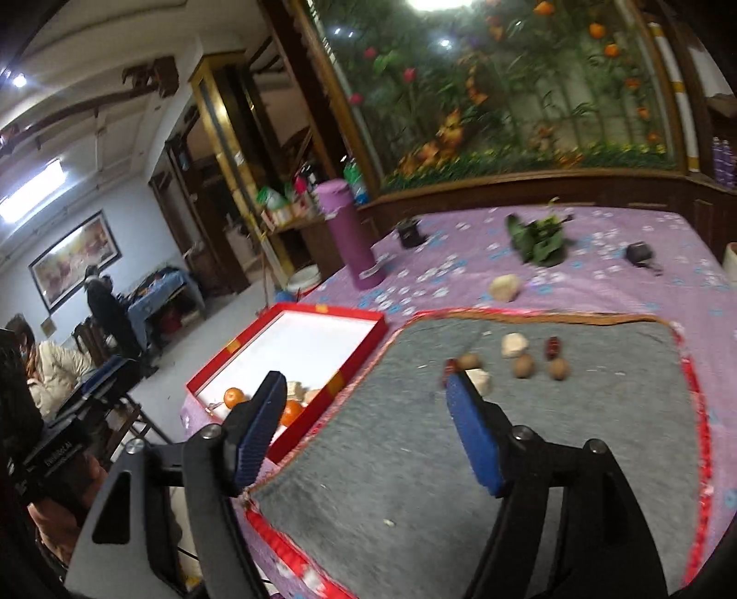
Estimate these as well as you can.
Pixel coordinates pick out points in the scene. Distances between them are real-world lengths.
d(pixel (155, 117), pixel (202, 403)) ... 4.032 m
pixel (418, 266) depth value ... 0.571 m
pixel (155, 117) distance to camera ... 2.291 m
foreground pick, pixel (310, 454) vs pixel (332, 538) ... pixel (332, 538)
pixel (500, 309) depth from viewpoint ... 0.344 m
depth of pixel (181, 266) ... 4.324 m
